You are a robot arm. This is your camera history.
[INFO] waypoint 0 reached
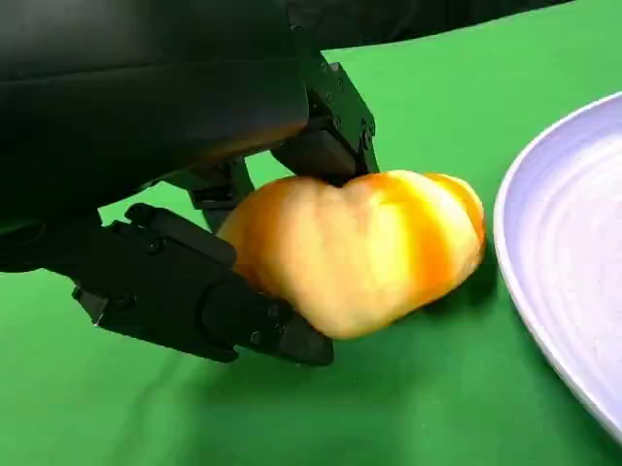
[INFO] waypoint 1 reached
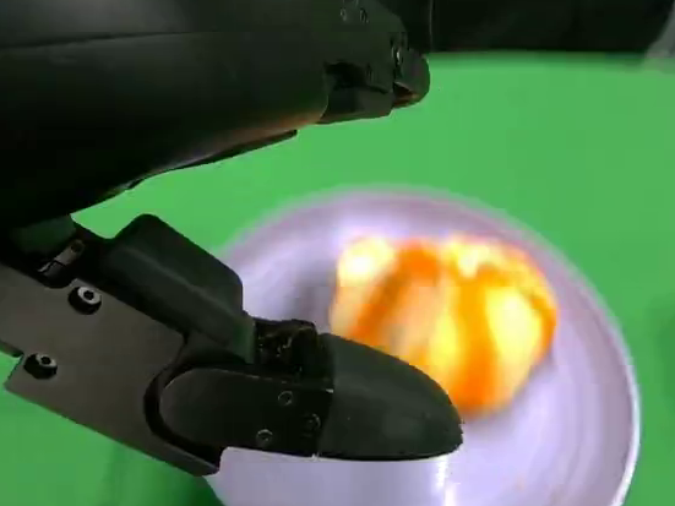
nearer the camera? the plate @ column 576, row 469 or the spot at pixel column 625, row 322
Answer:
plate @ column 576, row 469
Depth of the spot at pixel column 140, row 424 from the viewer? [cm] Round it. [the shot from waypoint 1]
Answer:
9
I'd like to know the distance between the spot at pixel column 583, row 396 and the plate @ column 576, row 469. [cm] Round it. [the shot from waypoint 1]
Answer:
3
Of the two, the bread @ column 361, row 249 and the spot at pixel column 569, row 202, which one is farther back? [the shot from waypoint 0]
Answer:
spot at pixel column 569, row 202
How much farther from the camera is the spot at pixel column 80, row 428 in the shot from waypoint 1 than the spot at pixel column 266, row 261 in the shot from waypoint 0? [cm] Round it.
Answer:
10
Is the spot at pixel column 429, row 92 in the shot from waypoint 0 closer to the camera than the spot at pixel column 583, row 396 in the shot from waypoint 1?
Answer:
No
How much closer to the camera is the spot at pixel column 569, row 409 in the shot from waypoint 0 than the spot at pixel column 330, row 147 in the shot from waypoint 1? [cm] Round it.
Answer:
25
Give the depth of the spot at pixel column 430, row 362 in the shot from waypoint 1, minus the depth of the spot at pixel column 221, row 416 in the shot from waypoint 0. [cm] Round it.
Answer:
6
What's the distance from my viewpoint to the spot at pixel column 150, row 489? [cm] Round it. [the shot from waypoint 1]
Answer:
19
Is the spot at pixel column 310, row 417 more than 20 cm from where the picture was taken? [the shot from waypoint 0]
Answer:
No
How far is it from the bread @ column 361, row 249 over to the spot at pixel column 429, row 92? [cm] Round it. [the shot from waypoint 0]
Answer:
19
